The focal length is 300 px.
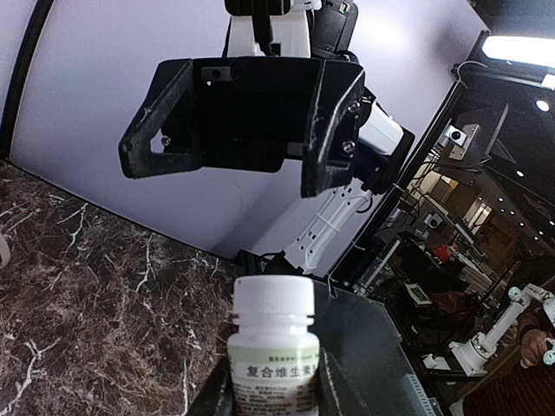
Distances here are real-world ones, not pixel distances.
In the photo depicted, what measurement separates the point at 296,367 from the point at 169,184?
2.222ft

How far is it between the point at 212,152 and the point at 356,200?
1.232 feet

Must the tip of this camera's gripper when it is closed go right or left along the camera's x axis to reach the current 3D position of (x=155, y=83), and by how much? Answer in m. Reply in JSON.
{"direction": "left", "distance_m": 0.058}

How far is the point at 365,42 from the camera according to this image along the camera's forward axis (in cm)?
59.0

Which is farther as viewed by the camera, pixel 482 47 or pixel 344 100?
pixel 482 47

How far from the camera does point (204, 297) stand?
22.37 inches

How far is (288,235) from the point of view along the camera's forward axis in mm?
816

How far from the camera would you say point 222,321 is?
0.539 metres

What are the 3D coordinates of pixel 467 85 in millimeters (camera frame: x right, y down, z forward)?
(526, -331, 624)

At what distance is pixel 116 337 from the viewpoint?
38.0cm

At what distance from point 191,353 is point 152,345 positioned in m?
0.066

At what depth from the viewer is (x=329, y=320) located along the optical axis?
2.335 ft

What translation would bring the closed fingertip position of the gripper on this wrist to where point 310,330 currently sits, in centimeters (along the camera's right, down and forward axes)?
(9.1, 22.3, 54.7)

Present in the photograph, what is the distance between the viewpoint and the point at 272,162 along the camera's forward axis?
6.76 inches

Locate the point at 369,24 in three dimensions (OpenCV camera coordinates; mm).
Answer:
(230, -427, 570)

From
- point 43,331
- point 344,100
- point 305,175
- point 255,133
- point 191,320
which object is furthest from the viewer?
point 191,320

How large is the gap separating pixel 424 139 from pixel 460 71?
218 millimetres

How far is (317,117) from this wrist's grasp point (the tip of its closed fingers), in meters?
0.090

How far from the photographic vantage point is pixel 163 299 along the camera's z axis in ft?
1.655

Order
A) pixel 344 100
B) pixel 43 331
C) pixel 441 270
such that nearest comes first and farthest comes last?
1. pixel 344 100
2. pixel 43 331
3. pixel 441 270

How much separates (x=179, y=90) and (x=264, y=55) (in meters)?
0.062

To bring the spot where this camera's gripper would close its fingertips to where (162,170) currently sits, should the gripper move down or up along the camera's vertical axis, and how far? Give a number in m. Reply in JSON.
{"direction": "up", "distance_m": 0.072}

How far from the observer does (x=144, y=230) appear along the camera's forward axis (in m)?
0.645

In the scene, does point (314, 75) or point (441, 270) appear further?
point (441, 270)

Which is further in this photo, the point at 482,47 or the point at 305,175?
the point at 482,47

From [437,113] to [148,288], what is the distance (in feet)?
2.654

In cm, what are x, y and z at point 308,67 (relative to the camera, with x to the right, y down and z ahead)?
(2.0, -7.6, 14.6)
